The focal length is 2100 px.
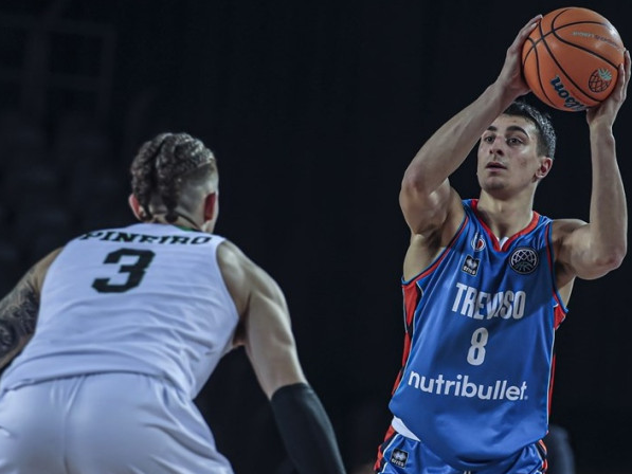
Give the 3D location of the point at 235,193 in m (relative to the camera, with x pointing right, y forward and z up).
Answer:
(-0.75, 19.57, 0.41)

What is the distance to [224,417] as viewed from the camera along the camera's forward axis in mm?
18101

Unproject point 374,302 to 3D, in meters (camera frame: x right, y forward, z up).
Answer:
(0.53, 19.06, -0.59)

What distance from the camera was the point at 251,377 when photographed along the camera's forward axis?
1849 cm

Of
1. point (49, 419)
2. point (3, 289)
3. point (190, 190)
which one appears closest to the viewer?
point (49, 419)

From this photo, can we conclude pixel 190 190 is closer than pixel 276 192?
Yes

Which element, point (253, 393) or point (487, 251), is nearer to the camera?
point (487, 251)

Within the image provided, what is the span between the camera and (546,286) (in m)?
8.59

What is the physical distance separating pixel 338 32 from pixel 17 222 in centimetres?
351

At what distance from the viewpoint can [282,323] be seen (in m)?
5.84

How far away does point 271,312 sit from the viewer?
5.85 m

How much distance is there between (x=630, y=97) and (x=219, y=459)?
13.9 metres

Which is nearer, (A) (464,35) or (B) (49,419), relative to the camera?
(B) (49,419)

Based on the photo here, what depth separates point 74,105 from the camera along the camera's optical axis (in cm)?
2099

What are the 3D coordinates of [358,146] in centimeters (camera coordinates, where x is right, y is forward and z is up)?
(39, 1951, 84)

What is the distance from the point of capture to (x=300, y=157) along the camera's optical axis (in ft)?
64.3

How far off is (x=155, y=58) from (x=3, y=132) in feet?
5.93

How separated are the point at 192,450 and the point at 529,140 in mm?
3852

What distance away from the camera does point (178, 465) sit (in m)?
5.39

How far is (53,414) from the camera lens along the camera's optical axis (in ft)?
17.6

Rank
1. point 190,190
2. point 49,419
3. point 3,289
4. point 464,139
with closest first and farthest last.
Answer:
point 49,419 → point 190,190 → point 464,139 → point 3,289

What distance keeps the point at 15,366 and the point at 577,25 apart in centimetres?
341

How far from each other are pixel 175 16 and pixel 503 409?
12.6 metres
